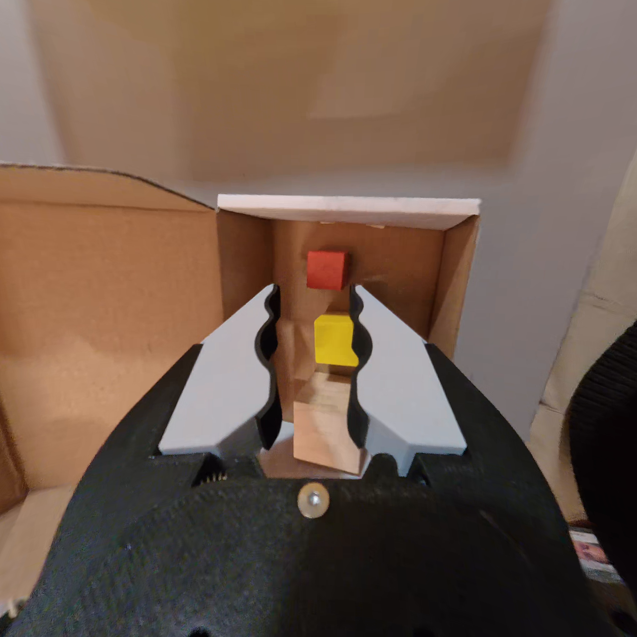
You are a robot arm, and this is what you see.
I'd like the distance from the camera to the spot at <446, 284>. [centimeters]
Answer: About 12.7 cm from the camera.
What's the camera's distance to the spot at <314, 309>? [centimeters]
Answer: I'd estimate 17.3 cm.
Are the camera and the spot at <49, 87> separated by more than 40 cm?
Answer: no
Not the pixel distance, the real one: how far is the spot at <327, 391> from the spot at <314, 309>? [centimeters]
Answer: approx 5.2 cm
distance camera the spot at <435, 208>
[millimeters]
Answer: It's about 94 mm away.
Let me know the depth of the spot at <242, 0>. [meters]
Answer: Somewhere near 0.139 m.
